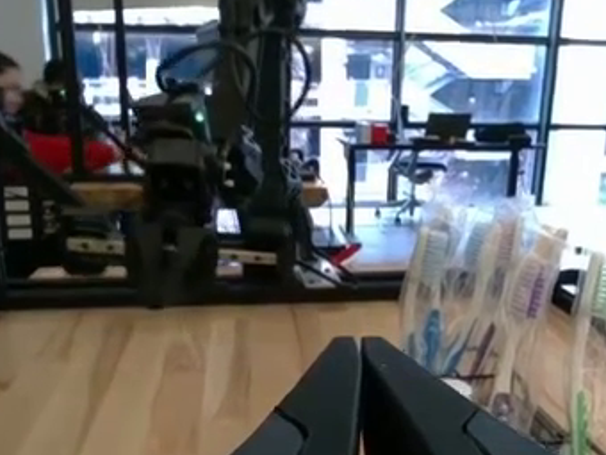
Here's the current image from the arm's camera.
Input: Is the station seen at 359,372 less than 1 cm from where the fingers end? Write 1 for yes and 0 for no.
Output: 0
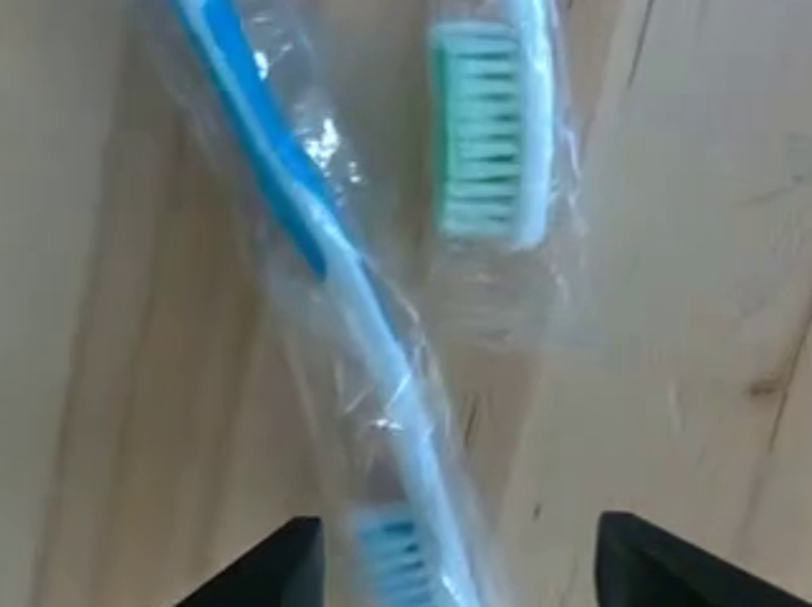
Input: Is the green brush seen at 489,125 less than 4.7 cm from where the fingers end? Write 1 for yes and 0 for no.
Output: 0
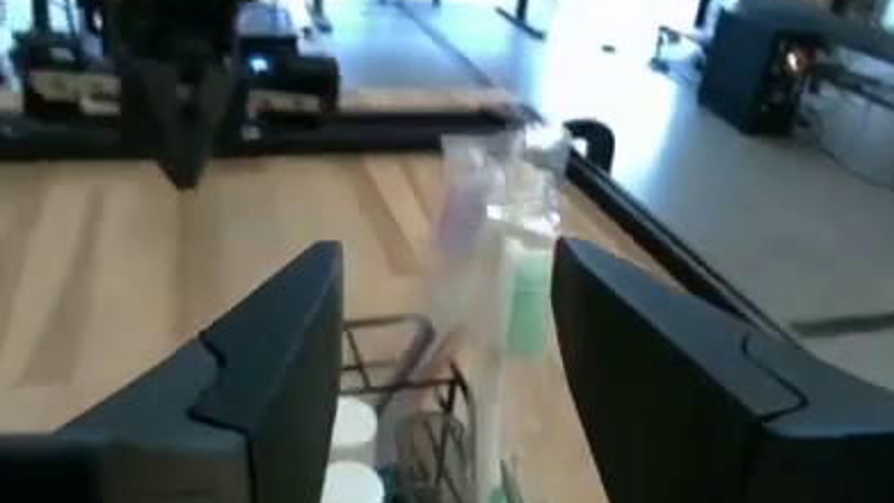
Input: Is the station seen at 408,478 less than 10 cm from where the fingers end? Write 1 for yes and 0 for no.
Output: 0
